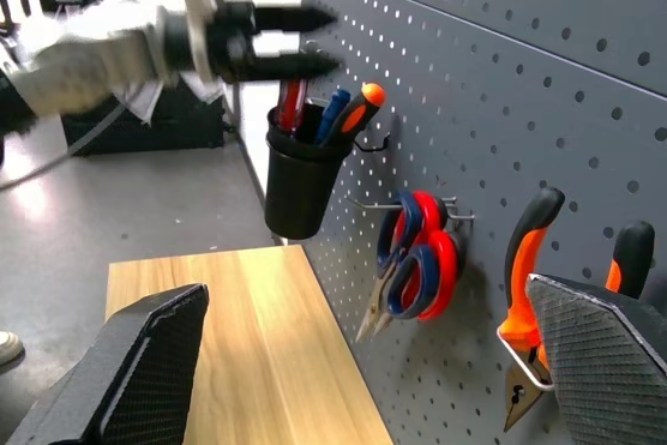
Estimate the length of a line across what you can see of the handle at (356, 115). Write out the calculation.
True size ≈ 6.4 cm
Endpoints: (331, 146), (380, 87)
Apparent size = √((380 − 331)² + (146 − 87)²) = 77 px
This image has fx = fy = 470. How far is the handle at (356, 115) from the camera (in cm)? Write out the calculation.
Distance = focal length × true size ÷ apparent size = 470 × 6.4 ÷ 77 = 39.1 cm
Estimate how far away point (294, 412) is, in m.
0.506
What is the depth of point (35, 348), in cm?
133.1
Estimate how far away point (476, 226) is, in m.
0.309
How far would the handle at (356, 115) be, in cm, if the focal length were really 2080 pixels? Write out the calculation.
Distance = focal length × true size ÷ apparent size = 2080 × 6.4 ÷ 77 = 172.9 cm
